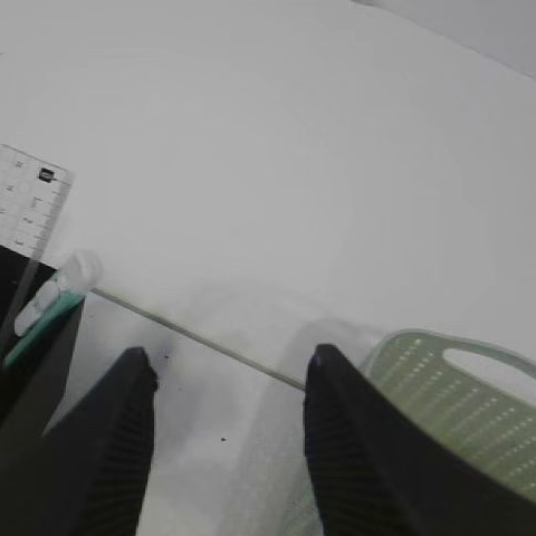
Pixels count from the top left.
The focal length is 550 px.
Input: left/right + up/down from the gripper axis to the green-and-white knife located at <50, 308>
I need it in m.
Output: left: 0.07 m; down: 0.04 m
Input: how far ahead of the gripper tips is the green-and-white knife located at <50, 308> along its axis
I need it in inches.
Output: 4 in
